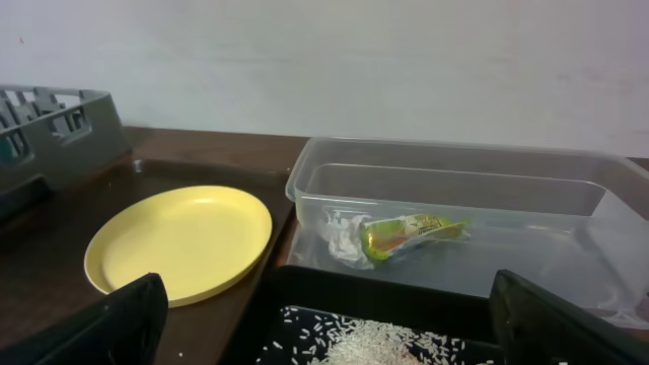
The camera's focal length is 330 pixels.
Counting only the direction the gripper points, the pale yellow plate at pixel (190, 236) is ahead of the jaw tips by 235 millimetres.
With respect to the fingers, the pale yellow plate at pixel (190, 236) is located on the left.
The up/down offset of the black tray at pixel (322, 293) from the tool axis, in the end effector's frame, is 130 millimetres down.
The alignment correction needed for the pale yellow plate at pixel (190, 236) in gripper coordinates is 148 millimetres to the left and 138 millimetres down.
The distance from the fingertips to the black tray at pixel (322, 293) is 192 millimetres.
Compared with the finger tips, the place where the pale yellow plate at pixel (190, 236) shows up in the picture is higher.
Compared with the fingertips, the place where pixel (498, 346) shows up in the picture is lower.
